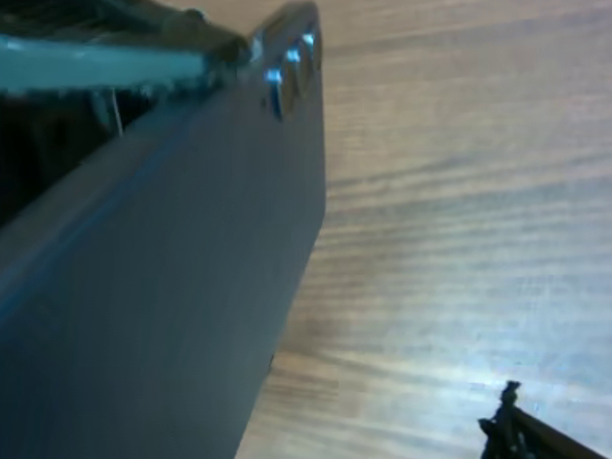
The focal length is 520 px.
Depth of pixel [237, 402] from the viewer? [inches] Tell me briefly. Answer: Somewhere near 4.3 inches.
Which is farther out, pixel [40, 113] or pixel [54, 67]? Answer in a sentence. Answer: The more distant is pixel [40, 113].
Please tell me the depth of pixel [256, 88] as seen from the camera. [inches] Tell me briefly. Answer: Around 4.1 inches.
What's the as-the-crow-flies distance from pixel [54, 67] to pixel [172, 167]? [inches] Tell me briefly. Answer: Just about 1.2 inches.
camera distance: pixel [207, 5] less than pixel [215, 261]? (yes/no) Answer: no
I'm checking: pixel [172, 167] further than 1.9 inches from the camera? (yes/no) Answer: yes
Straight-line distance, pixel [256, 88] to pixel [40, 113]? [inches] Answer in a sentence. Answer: I get 2.9 inches.
